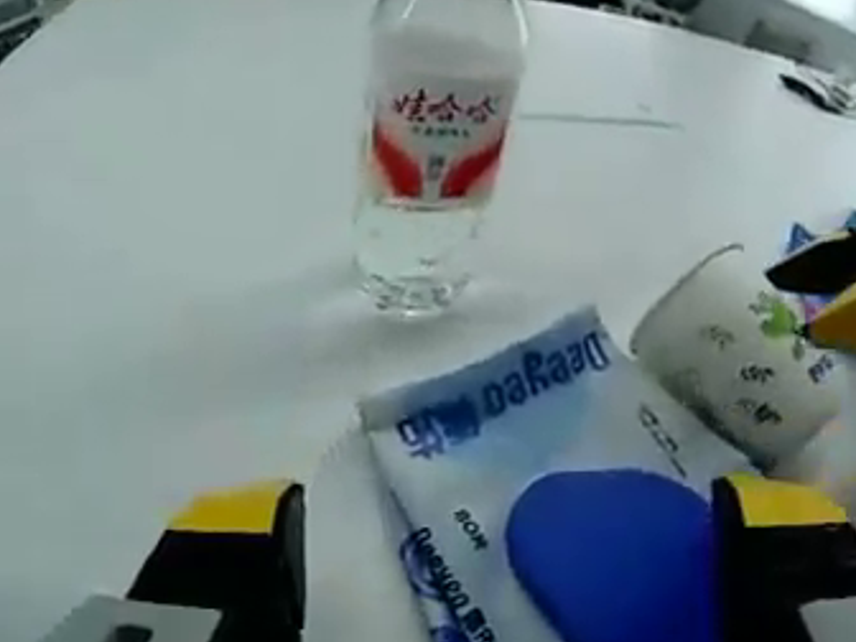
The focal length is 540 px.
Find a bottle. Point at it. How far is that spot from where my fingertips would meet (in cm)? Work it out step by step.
Where the fingertips would meet: at (481, 467), depth: about 12.4 cm
Bottle: at (447, 26), depth: about 15.9 cm
Ahead = object depth - fingertip depth = 15.9 - 12.4 = 3.5 cm
Right of the fingertips: about -1.2 cm
Down from the fingertips: about -12.4 cm
Distance = sqrt(ahead^2 + right^2 + down^2) = sqrt(3.5^2 + (-1.2)^2 + (-12.4)^2) = 12.9 cm
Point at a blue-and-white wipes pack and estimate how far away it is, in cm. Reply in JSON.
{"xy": [559, 401], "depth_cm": 19.6}
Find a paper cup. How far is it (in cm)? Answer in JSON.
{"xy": [719, 342], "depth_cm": 18.5}
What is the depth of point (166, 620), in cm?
5.3
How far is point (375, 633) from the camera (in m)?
0.127
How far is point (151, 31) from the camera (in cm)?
49.7
